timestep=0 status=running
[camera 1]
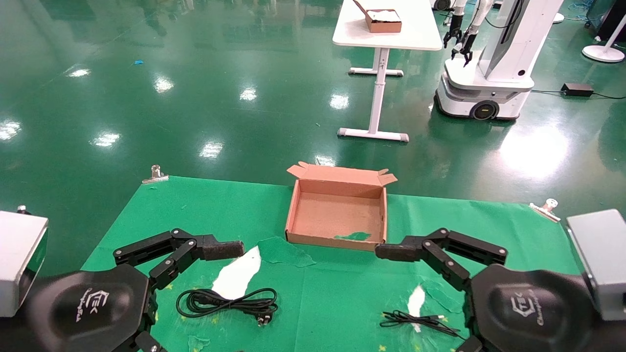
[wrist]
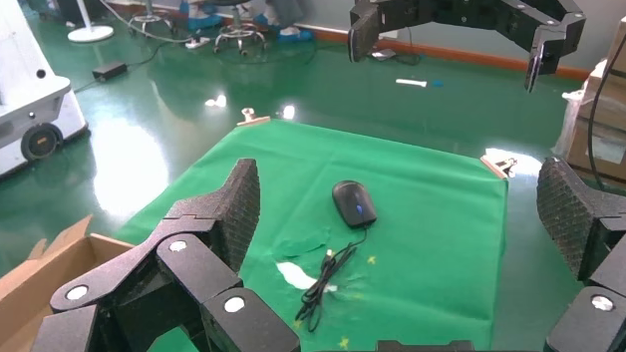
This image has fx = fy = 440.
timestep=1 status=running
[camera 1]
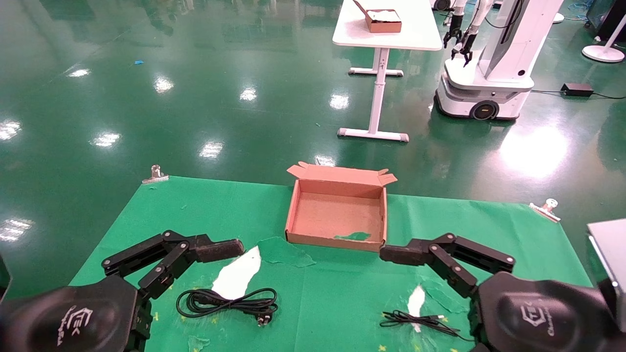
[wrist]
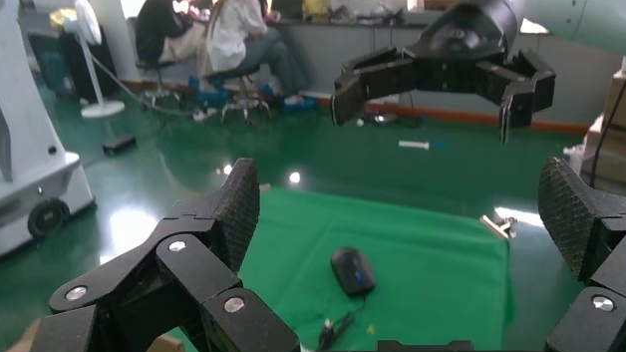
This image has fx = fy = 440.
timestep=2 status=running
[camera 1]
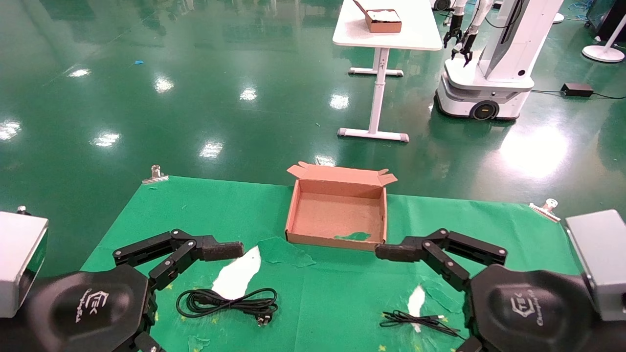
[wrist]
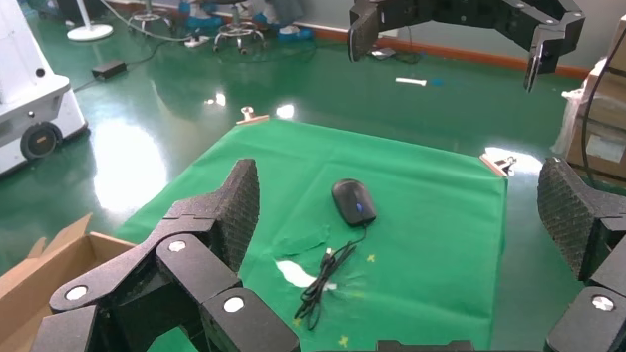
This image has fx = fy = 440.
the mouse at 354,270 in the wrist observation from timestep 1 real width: 2.3 inches.
